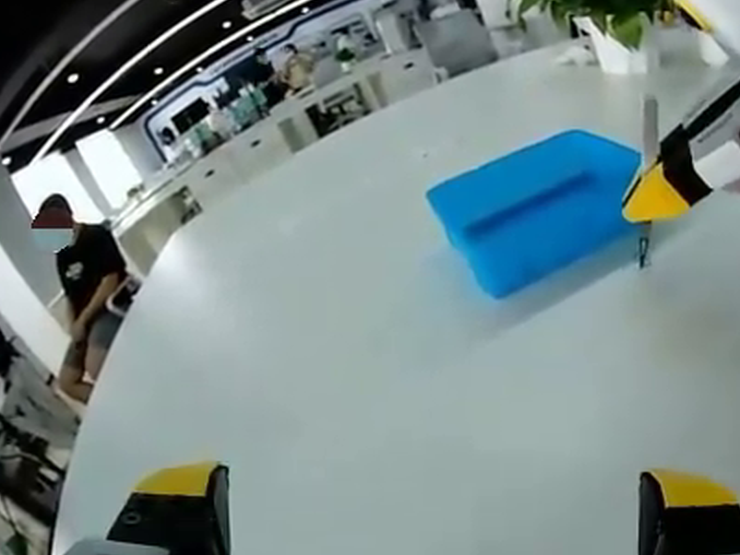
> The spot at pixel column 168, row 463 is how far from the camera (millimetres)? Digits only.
314
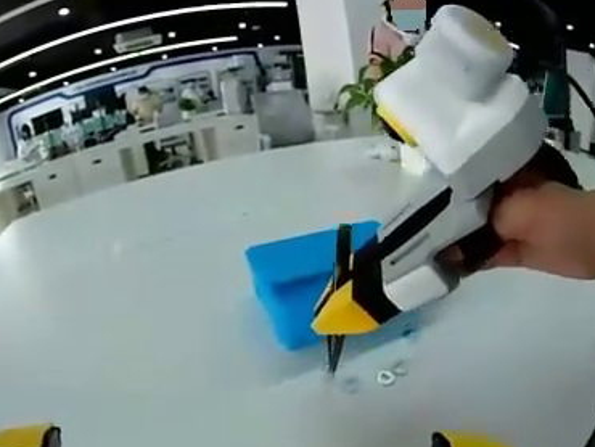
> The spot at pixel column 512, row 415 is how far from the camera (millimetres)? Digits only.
199
